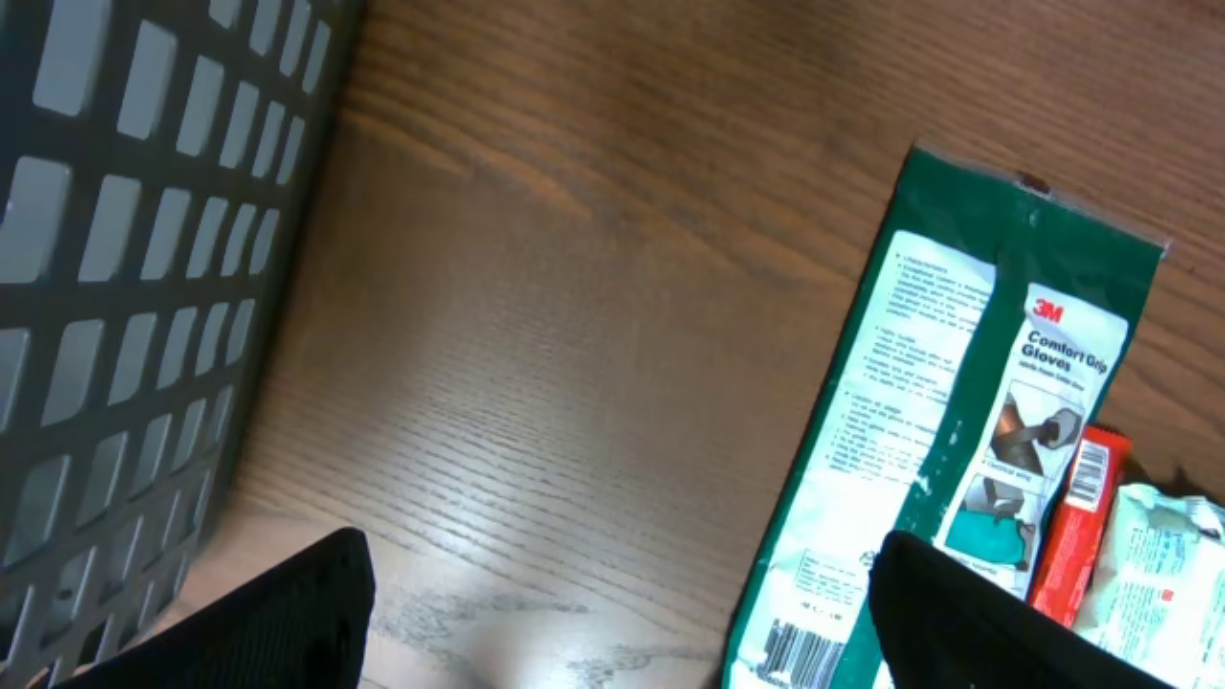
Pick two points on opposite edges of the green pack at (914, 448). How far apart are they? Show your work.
Physical size ≈ 12.1 cm
Opposite edges: (813, 411), (1050, 499)
Size in pixels = √((1050 - 813)² + (499 - 411)²) = 253 px
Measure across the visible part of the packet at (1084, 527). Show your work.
Physical size ≈ 2.3 cm
Opposite edges: (1055, 518), (1100, 532)
Size in pixels = √((1100 - 1055)² + (532 - 518)²) = 47 px
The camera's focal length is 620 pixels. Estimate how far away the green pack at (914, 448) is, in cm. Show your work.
Distance = focal length × physical size / size in pixels = 620 × 12.1 / 253 = 29.7 cm
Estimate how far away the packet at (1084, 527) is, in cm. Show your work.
Distance = focal length × physical size / size in pixels = 620 × 2.3 / 47 = 30.3 cm
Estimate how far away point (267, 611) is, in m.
0.071
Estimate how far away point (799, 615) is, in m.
0.301
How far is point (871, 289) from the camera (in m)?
0.294
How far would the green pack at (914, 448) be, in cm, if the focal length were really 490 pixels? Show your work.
Distance = focal length × physical size / size in pixels = 490 × 12.1 / 253 = 23.4 cm
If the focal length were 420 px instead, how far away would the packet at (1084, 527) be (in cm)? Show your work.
Distance = focal length × physical size / size in pixels = 420 × 2.3 / 47 = 20.6 cm
